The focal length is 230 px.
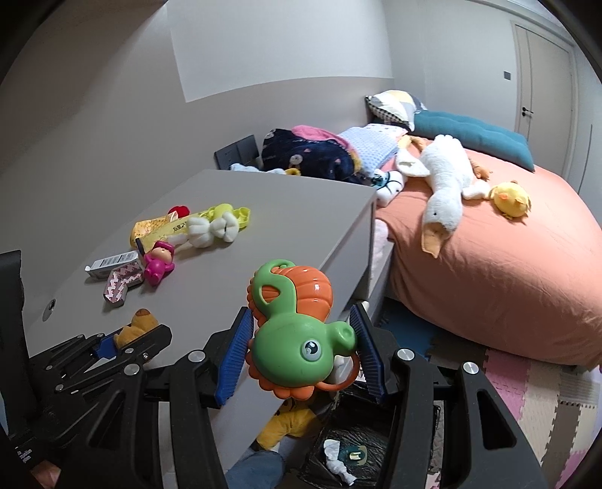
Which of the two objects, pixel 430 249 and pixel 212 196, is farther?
pixel 430 249

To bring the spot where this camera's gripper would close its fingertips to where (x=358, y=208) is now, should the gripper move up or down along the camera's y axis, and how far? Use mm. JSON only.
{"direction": "up", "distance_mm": 104}

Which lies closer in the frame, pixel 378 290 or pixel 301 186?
pixel 301 186

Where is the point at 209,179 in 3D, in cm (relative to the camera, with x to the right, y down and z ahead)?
(-23.8, -18.9, 54.1)

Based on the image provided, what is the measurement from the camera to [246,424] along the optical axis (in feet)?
0.715

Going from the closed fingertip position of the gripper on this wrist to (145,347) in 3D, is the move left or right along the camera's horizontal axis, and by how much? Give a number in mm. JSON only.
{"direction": "left", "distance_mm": 109}

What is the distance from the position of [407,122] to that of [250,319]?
5.986 ft

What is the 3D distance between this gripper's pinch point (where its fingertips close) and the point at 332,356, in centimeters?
3.9

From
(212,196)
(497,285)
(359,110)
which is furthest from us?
(359,110)

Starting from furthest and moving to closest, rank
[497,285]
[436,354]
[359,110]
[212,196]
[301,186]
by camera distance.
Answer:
[359,110] → [436,354] → [497,285] → [212,196] → [301,186]

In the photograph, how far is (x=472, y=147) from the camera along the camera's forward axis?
49.16 inches

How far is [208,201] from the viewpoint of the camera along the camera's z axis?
0.439 m

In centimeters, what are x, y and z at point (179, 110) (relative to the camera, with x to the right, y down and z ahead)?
(-32.6, -38.0, 46.3)

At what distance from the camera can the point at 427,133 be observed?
1386mm

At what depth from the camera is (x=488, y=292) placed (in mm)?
599

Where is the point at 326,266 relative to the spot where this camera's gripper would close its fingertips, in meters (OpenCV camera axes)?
(0.029, -0.021, 0.146)

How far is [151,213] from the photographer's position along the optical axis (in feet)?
1.531

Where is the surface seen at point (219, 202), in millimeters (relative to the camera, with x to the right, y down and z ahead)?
(-163, -101, 429)

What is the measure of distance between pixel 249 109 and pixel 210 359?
0.797 meters

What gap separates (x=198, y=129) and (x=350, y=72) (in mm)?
1203

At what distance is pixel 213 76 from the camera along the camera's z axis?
0.497 meters

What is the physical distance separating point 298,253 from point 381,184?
2.159 ft

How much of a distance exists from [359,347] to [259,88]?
853 mm

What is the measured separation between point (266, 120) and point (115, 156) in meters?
0.543

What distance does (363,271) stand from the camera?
0.463 m

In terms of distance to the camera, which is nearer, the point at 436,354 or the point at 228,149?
the point at 228,149

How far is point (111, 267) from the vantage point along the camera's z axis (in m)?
0.289
